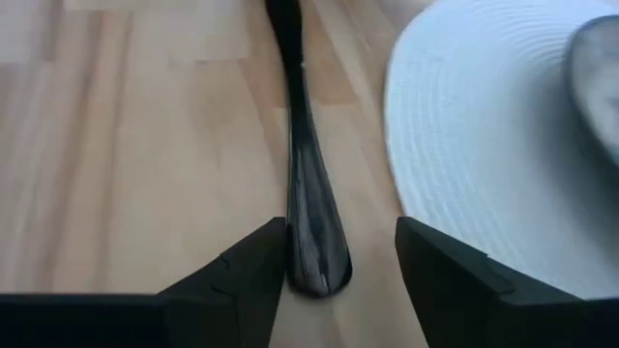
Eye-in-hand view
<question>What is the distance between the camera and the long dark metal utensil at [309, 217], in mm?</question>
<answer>Approx. 116 millimeters.</answer>
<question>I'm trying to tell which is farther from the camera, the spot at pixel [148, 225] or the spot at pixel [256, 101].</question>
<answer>The spot at pixel [256, 101].</answer>
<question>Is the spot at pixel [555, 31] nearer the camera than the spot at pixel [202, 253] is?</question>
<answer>No.</answer>
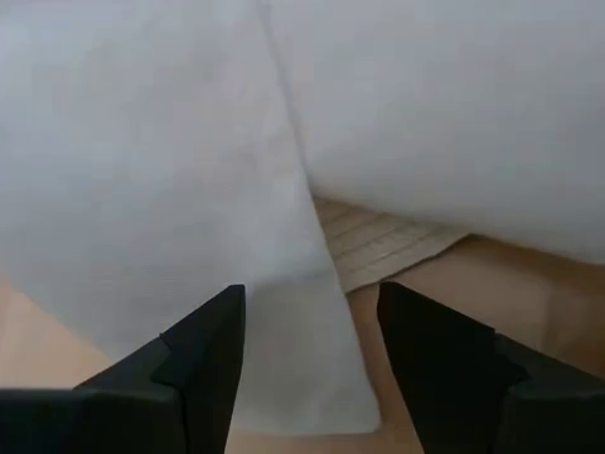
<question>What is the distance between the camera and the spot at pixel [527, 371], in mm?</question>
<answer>Approx. 63 millimeters.</answer>
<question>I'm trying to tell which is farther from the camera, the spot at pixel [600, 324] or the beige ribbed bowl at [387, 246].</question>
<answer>The beige ribbed bowl at [387, 246].</answer>
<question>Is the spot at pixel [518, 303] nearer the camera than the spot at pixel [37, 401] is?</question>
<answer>No.</answer>
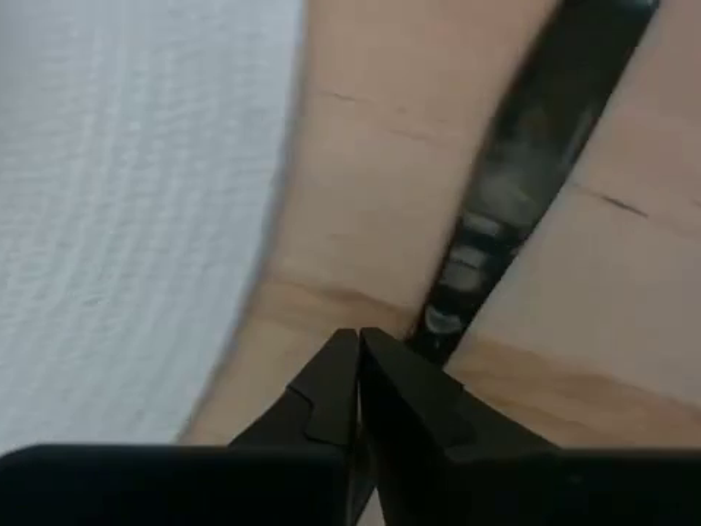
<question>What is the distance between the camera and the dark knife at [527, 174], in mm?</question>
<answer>Approx. 113 millimeters.</answer>
